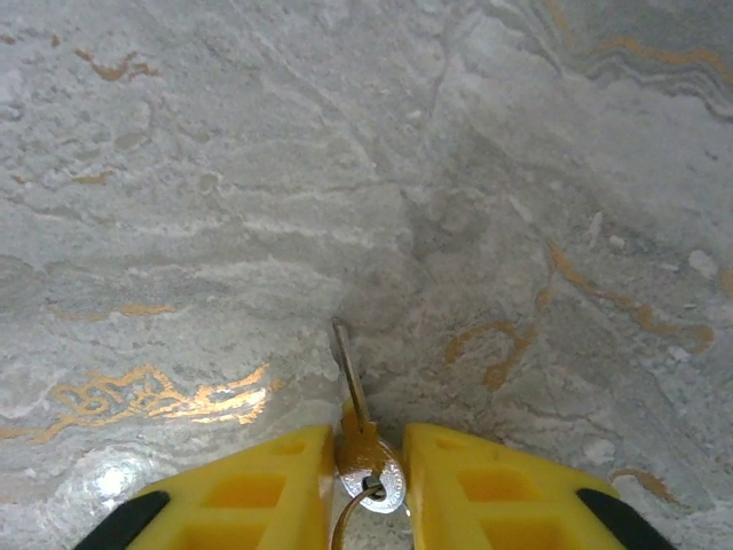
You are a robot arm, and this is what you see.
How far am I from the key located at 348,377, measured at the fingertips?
0.016 m.
